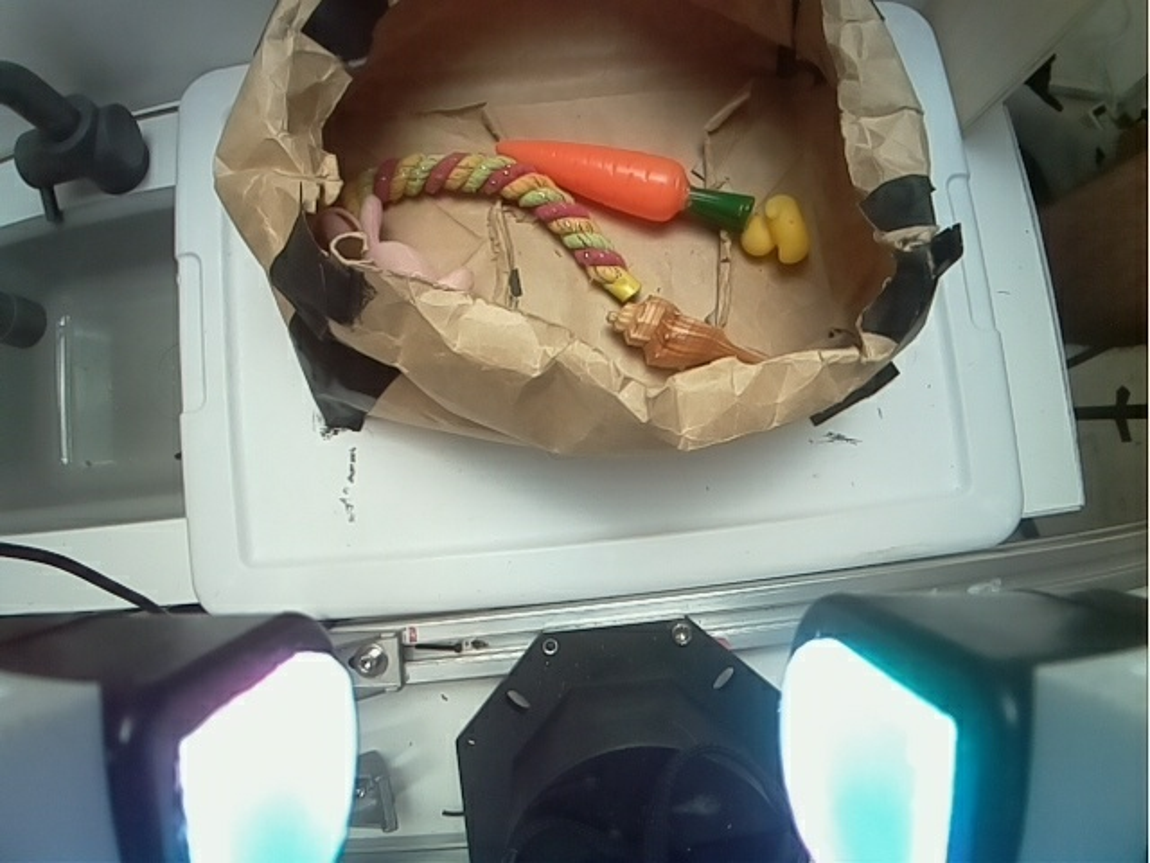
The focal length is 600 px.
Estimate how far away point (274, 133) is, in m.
0.206
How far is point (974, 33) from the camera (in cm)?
28.0
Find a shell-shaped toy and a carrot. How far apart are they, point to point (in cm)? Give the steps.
Shell-shaped toy: pixel (674, 333), depth ~ 27.1 cm
Carrot: pixel (601, 177), depth ~ 28.2 cm
Gap across the image ~ 8.4 cm
Depth gap = 28.2 - 27.1 = 1.1 cm
Straight-line distance = sqrt(gap across the image**2 + depth gap**2) = sqrt(8.4**2 + 1.1**2) = 8.5 cm
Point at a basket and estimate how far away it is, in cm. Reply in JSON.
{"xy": [539, 380], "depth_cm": 18.8}
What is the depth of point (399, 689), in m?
0.286
